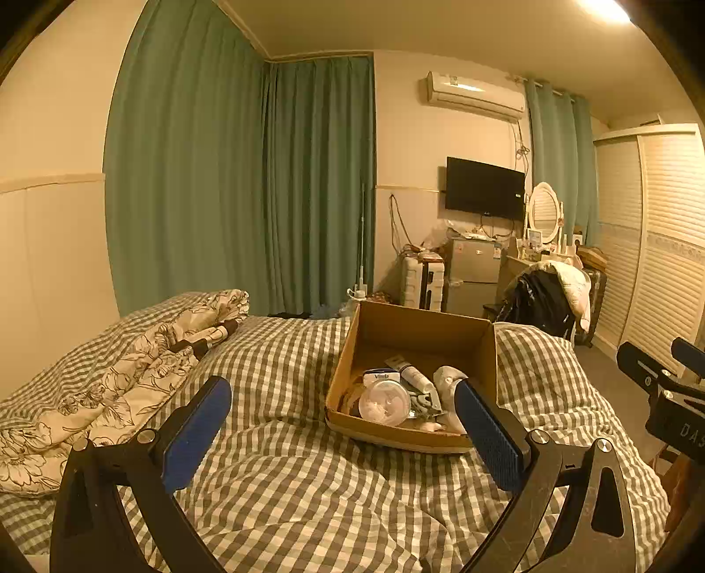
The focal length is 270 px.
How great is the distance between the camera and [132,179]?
2.435 ft

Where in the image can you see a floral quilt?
(110, 379)

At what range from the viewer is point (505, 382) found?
39.8 centimetres

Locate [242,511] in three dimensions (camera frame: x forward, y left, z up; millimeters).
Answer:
(191, 96, -202)

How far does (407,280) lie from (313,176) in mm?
1152

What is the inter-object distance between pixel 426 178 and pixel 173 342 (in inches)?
82.50

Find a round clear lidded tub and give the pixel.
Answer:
[384, 402]

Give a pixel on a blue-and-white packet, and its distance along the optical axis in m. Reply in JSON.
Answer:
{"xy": [381, 377], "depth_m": 0.384}

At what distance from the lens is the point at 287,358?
451mm

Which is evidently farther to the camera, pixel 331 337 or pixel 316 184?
pixel 316 184

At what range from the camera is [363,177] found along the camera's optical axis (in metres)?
2.06

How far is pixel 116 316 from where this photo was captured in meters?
0.71

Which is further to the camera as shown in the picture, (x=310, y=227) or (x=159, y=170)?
(x=310, y=227)

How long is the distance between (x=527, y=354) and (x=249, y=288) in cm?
188.8

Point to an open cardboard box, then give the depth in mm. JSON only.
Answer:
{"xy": [419, 326], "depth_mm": 452}

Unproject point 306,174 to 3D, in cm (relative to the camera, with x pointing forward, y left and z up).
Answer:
(208.2, 30.0, 106.9)

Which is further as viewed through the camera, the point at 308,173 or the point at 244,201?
the point at 308,173

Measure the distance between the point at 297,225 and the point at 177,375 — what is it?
76.53 inches

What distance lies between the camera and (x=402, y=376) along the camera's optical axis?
41.1cm

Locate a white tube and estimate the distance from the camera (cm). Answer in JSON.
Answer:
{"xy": [414, 377], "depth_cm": 39.1}

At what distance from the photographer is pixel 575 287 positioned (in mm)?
916

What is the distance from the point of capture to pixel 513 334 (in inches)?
17.62
